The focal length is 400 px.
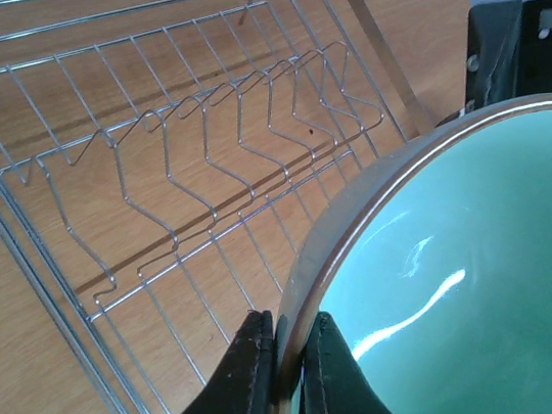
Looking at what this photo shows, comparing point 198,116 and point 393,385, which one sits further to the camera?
point 198,116

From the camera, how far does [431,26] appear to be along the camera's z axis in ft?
1.878

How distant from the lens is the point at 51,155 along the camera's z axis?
0.957ft

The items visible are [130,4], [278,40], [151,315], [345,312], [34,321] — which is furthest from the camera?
[278,40]

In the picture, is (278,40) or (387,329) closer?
(387,329)

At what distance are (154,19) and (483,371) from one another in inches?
14.14

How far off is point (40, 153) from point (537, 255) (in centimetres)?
30.4

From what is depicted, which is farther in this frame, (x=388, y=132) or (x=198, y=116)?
(x=388, y=132)

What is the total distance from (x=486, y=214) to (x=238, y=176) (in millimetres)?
256

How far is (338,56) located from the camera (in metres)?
0.461

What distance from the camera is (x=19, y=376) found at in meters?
0.258

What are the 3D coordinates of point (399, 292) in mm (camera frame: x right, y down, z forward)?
(42, 29, 137)

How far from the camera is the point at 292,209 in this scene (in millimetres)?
386

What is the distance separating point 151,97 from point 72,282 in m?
0.160

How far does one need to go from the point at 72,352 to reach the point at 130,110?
185 millimetres

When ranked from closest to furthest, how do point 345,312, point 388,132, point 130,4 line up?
point 345,312
point 130,4
point 388,132

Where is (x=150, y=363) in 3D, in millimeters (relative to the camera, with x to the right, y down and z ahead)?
(-92, 114, 298)

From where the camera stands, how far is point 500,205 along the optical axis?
124 mm

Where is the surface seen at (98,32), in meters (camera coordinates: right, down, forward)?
(-0.147, -0.145, 0.327)

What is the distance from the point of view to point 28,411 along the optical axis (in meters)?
0.257

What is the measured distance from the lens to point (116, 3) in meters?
0.338

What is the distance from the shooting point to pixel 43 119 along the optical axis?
0.293m

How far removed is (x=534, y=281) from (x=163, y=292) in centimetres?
25.2
